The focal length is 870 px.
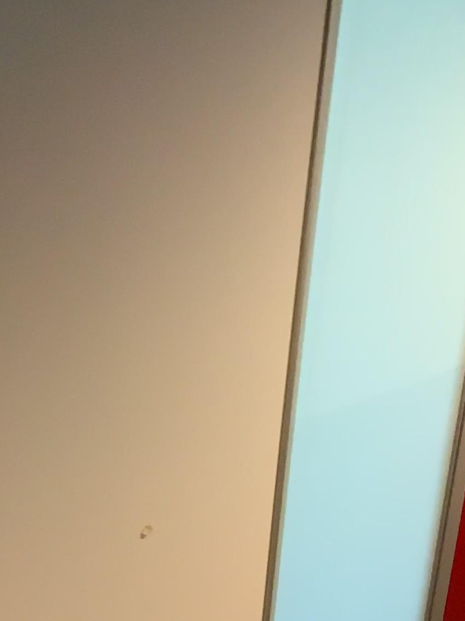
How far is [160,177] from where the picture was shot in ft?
2.95

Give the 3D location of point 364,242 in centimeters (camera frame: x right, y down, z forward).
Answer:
(18, -9, 120)

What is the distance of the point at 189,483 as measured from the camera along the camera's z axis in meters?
1.06

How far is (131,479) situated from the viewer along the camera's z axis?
99 cm

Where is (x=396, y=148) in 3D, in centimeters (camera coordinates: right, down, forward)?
(22, -22, 119)

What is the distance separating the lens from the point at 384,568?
58.5 inches

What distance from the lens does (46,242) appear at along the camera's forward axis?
82cm

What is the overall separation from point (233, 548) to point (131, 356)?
14.4 inches

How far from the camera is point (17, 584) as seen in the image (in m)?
0.91

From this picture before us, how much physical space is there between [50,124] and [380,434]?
0.78 metres

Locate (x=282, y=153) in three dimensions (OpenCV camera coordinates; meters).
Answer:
(0.06, -0.18, 1.02)

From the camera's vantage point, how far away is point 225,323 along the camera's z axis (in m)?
1.03

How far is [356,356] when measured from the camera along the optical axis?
125 centimetres

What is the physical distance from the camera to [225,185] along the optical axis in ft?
3.17

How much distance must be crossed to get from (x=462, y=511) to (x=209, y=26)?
1.09m
